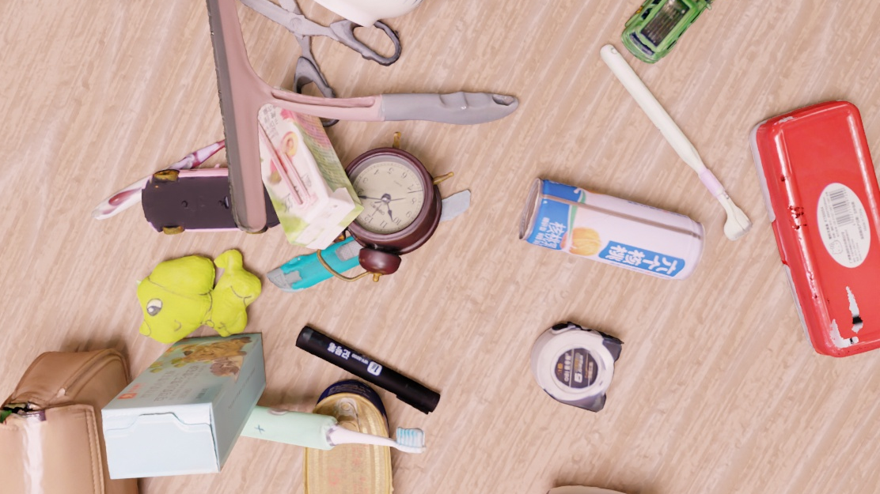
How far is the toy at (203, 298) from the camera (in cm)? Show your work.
Opposite edges: (136, 292), (260, 292)
Physical size ≈ 10.5 cm
Size in the image = 260 - 136 = 124 px
Focal length ≈ 730 px
Distance = focal length × physical size / size in the image = 730 × 10.5 / 124 = 61.8 cm
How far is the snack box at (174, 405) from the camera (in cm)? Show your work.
Opposite edges: (103, 408), (254, 407)
Physical size ≈ 11.5 cm
Size in the image = √((254 - 103)² + (408 - 407)²) = 151 px
Distance = focal length × physical size / size in the image = 730 × 11.5 / 151 = 55.6 cm
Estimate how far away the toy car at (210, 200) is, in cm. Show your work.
Opposite edges: (141, 203), (268, 196)
Physical size ≈ 10.6 cm
Size in the image = √((268 - 141)² + (203 - 196)²) = 127 px
Distance = focal length × physical size / size in the image = 730 × 10.6 / 127 = 60.9 cm
